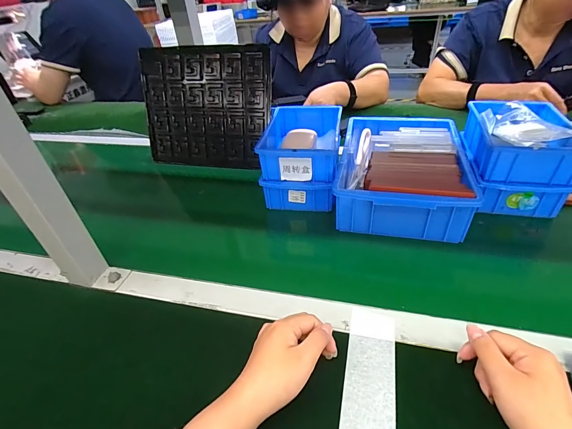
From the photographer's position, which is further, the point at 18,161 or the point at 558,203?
the point at 558,203

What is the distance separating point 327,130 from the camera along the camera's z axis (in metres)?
0.65

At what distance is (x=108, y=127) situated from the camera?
3.351 feet

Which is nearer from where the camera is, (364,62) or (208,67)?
(208,67)

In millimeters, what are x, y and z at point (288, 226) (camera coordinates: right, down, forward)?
(4, 23, 603)

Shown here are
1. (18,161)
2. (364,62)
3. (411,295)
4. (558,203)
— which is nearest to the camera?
(18,161)

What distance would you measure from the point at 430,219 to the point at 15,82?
71.19 inches

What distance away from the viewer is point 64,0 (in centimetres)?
111.6

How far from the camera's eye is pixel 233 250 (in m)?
1.01

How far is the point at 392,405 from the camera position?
310 mm

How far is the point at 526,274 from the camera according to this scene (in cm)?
53.0

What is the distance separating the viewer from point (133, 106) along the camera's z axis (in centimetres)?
117.7

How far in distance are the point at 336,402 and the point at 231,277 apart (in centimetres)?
74.8

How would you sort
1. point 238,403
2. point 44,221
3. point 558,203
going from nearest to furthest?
point 238,403, point 44,221, point 558,203

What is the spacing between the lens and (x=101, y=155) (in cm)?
169.2

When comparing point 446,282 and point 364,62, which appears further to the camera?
point 364,62

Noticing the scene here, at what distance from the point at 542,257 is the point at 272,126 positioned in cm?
51.5

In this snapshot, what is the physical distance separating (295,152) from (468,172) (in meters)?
0.27

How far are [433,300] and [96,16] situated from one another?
1.47 metres

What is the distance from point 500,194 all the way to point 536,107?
0.689 ft

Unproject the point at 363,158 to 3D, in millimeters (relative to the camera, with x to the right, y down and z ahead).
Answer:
(152, -109, 620)

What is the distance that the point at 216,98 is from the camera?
68.4 cm

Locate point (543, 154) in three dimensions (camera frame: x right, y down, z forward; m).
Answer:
(0.365, -0.086, 0.451)
